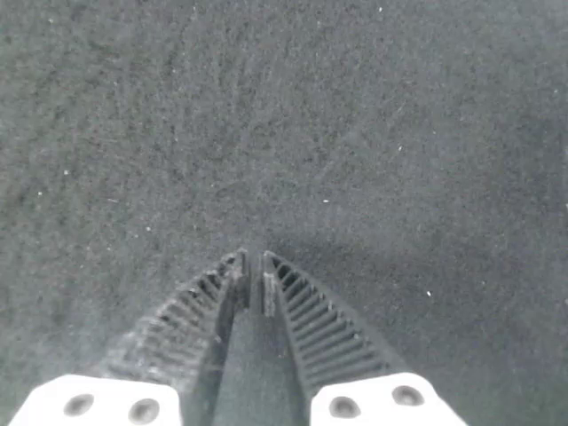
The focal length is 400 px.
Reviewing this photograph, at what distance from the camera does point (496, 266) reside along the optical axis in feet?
0.449

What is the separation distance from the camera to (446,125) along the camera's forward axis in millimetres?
140

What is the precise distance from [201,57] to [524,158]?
118mm

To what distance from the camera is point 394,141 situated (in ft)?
0.457

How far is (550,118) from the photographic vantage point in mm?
143

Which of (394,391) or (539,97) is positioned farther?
(539,97)

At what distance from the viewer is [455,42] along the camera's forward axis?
0.469 feet

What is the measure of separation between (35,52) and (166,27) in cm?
4.5

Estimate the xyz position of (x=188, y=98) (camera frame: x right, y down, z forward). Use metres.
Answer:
(-0.031, -0.037, 0.138)

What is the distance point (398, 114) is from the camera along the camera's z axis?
5.51 inches

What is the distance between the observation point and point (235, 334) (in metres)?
0.131

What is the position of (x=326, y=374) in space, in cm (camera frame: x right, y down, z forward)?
(1.0, 3.5, 8.4)

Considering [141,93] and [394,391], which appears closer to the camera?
[394,391]

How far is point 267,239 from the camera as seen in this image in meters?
0.136

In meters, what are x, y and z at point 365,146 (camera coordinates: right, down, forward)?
(0.030, -0.021, 0.139)

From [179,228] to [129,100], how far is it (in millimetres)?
47

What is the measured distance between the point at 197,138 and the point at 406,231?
0.077m

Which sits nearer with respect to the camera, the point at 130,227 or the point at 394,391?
the point at 394,391

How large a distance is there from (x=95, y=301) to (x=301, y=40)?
4.42 inches

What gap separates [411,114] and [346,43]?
3.3 cm

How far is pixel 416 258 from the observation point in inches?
5.35
